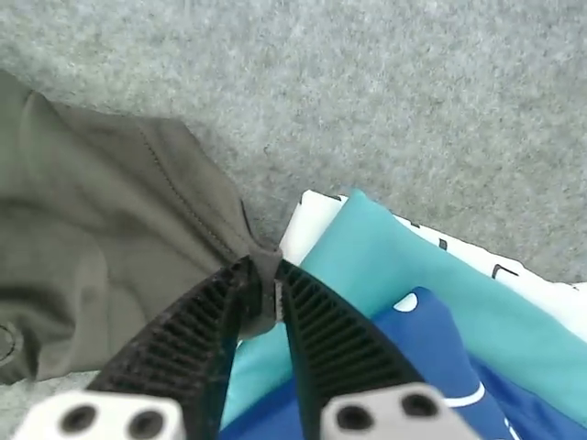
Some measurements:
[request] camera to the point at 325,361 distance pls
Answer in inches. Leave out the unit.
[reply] 3.6
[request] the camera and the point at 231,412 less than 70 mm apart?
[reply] no
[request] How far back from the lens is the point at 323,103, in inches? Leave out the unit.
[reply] 7.0
